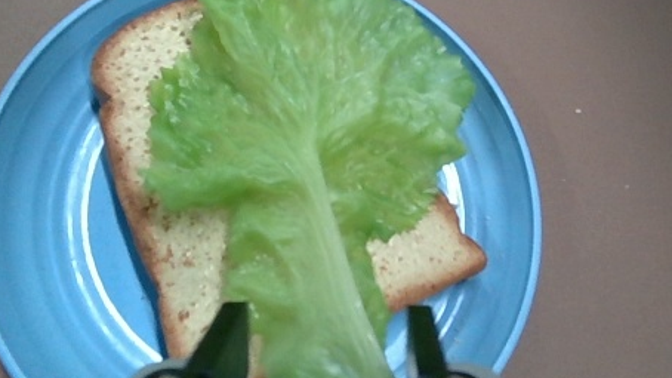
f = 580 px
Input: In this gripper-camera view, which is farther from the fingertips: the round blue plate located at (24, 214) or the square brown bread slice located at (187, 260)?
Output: the round blue plate
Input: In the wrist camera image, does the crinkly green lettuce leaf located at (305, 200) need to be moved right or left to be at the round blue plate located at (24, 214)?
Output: left
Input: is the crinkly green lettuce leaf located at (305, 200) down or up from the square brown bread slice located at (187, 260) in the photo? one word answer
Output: up
